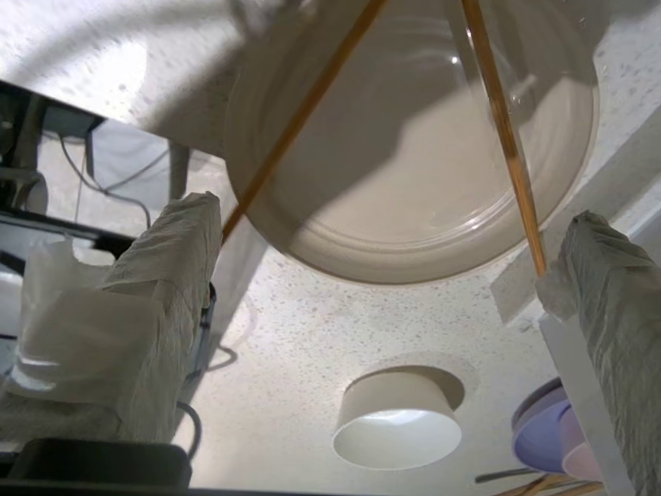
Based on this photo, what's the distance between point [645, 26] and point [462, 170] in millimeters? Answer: 122 mm
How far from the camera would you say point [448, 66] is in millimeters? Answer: 263 mm
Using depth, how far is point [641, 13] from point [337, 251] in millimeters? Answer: 218 mm
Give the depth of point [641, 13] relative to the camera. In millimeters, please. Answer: 248 mm
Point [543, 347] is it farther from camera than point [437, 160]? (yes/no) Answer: yes
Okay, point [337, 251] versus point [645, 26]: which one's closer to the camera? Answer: point [645, 26]
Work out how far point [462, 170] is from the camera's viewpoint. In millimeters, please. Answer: 303 mm
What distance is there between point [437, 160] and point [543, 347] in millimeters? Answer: 221 mm
